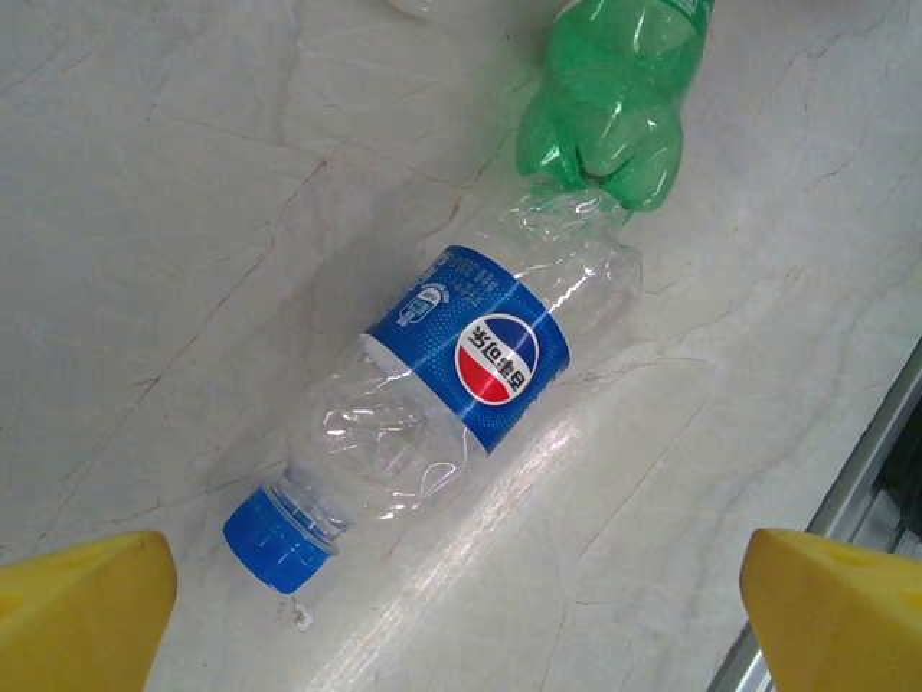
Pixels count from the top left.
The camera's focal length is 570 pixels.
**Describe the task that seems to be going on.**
The gripper seems to be about to pick up empty plastic bottles from a flat surface.

**How do I get my jaws over to the green bottle at x=620, y=87? Need all three directions. Answer in a sentence.**
It needs 5.8 cm right, 6.8 cm up and 14.8 cm forward.

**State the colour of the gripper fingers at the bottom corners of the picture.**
yellow

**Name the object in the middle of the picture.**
an empty plastic Pepsi bottle

